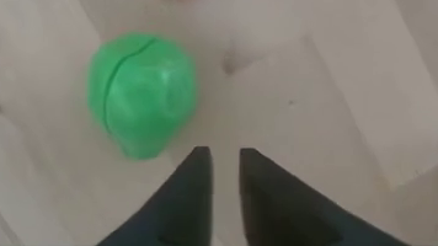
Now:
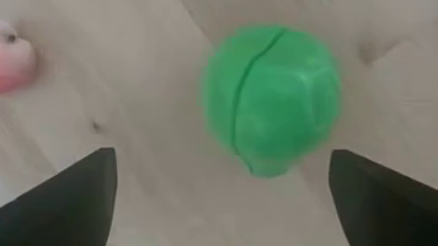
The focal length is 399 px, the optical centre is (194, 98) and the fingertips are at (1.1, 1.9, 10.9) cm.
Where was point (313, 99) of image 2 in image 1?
[167, 91]
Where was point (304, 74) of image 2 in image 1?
[165, 73]
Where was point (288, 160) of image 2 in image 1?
[155, 144]
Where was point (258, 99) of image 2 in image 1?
[128, 90]
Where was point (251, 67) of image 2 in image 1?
[121, 63]
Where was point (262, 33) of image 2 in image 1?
[137, 39]
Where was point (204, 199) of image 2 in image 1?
[88, 178]
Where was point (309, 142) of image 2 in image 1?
[168, 127]
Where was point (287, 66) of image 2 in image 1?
[151, 65]
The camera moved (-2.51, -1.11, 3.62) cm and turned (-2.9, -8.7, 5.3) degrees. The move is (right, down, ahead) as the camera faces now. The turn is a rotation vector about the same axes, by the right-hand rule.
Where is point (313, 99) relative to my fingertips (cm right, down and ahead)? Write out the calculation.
Same point in image 1: (167, 91)
Lens distortion: small
Without the rotation = (167, 91) rotated by (2.9, 8.7, -5.3) degrees = (226, 70)
Parallax in x = 226 − 313 = -87 px
Pixels from centre = 226 − 194 = 32 px
Depth = (focal length × move right − pixels from centre × move ahead) ÷ parallax = (399 × (-2.51) − 32 × 3.62) ÷ (-87) = (-1001.49 − 115.84) ÷ (-87) = -1117.33 ÷ (-87) = 12.8 cm
Right of the camera = (x − centre x) × depth ÷ focal length = (313 − 194) × 12.8 ÷ 399 = 3.8 cm
Down from the camera = (y − centre y) × depth ÷ focal length = (99 − 98) × 12.8 ÷ 399 = 0.0 cm
Offset = (right, down, depth) − fingertips = (3.8, 0.0, 12.8) − (1.1, 1.9, 10.9) = (2.7, -1.9, 1.9) cm
Between the fingers? no
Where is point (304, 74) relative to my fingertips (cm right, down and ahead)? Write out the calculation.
Same point in image 1: (165, 73)
Lens distortion: small
Without the rotation = (165, 73) rotated by (2.9, 8.7, -5.3) degrees = (222, 53)
Parallax in x = 222 − 304 = -82 px
Pixels from centre = 222 − 194 = 28 px
Depth = (focal length × move right − pixels from centre × move ahead) ÷ parallax = (399 × (-2.51) − 28 × 3.62) ÷ (-82) = (-1001.49 − 101.36) ÷ (-82) = -1102.85 ÷ (-82) = 13.4 cm
Right of the camera = (x − centre x) × depth ÷ focal length = (304 − 194) × 13.4 ÷ 399 = 3.7 cm
Down from the camera = (y − centre y) × depth ÷ focal length = (74 − 98) × 13.4 ÷ 399 = -0.8 cm
Offset = (right, down, depth) − fingertips = (3.7, -0.8, 13.4) − (1.1, 1.9, 10.9) = (2.6, -2.7, 2.5) cm
Between the fingers? no
